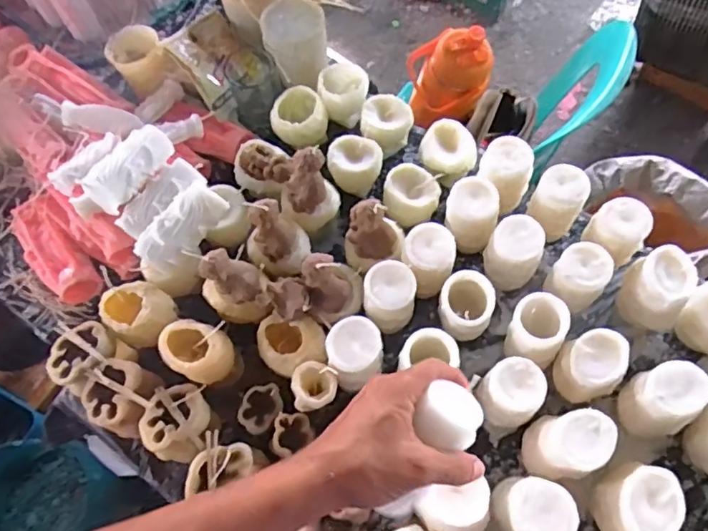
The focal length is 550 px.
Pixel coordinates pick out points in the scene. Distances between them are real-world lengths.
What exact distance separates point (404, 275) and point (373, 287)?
0.037 meters

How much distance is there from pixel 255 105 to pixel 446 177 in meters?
0.317

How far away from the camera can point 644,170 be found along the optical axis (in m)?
0.942

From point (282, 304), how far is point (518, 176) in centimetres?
32.1

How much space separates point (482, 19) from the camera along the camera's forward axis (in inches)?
72.68

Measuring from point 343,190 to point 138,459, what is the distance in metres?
0.411

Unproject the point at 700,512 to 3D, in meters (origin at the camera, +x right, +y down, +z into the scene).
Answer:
(0.388, 0.277, 0.591)

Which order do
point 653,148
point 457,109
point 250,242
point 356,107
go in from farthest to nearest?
point 653,148
point 457,109
point 356,107
point 250,242

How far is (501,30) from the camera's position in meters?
1.787

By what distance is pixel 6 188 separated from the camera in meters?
0.828

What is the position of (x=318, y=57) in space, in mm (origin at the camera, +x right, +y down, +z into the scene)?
(-49, -294, 791)

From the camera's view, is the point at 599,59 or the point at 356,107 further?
the point at 599,59

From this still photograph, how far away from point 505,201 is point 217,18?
53.6cm

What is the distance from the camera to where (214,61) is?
0.848 metres

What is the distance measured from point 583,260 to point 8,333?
43.80 inches

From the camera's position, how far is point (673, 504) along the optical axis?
503 mm

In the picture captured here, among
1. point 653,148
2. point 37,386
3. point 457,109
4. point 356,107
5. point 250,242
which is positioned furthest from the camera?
point 653,148

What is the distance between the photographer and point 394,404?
1.279ft

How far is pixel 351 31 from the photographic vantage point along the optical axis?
1.802 metres

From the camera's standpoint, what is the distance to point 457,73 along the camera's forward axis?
0.958m

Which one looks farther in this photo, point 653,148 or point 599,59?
point 653,148

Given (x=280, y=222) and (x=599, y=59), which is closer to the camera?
(x=280, y=222)

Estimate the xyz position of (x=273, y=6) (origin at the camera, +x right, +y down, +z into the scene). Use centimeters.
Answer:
(-11.4, -37.0, 80.5)
